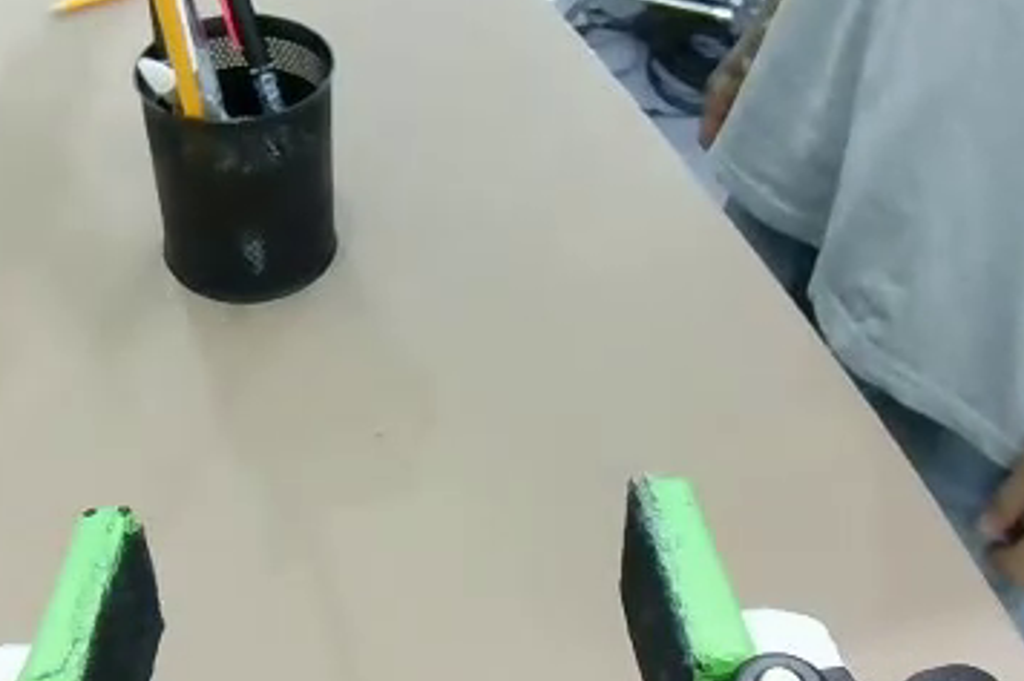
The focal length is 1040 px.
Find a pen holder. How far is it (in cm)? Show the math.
Pixel: (245, 182)
Opposite edges: (232, 40), (247, 301)
Size in pixels = √((247 − 232)² + (301 − 40)²) = 261 px
Physical size ≈ 11.1 cm
Depth = focal length × physical size / size in pixels = 1040 × 11.1 / 261 = 44.2 cm
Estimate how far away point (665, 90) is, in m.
2.12
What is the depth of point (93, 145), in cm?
52.9
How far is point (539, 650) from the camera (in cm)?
33.9
